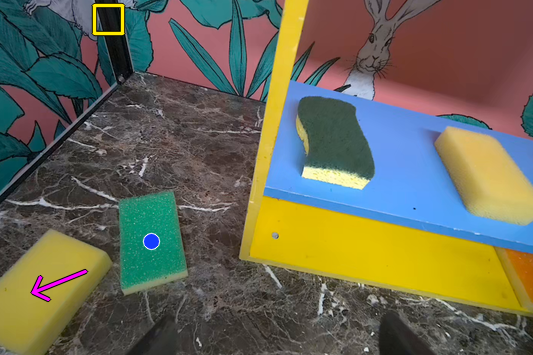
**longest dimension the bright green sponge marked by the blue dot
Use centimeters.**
11.4

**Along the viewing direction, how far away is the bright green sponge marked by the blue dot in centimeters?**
31.2

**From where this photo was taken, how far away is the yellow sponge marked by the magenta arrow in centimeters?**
24.7

